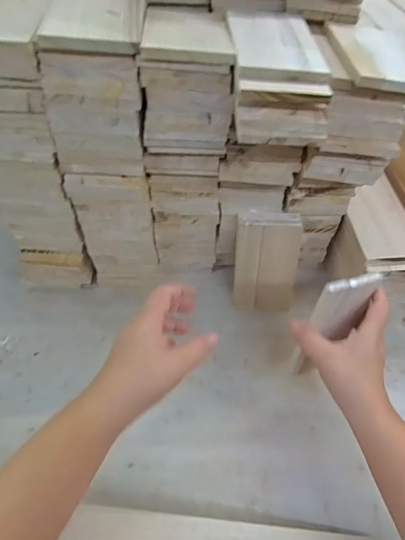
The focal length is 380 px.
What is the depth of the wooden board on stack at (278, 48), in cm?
33.0
